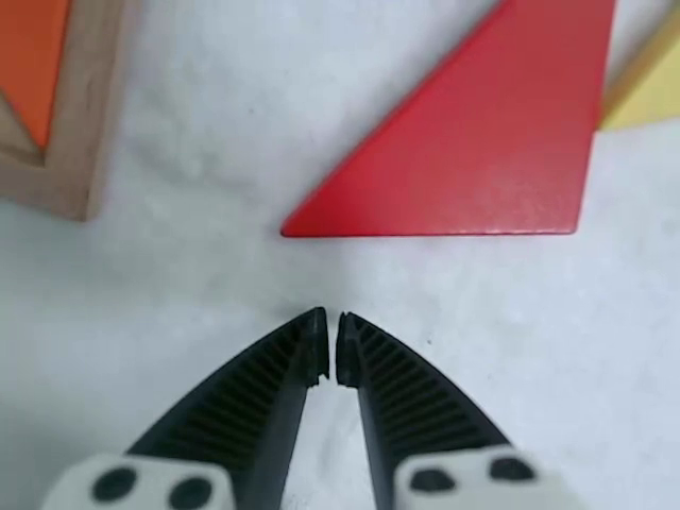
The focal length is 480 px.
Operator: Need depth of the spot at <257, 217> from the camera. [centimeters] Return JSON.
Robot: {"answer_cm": 11.6}
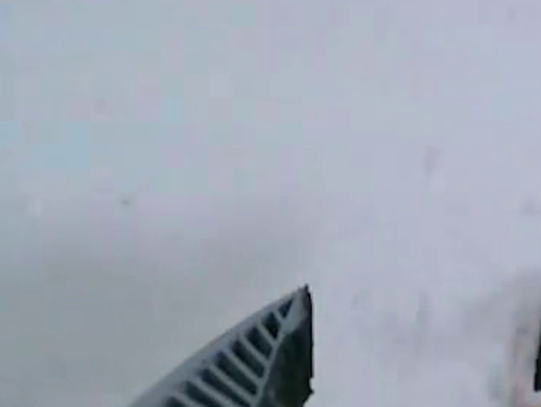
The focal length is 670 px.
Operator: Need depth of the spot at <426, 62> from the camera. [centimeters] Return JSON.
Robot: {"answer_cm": 20.8}
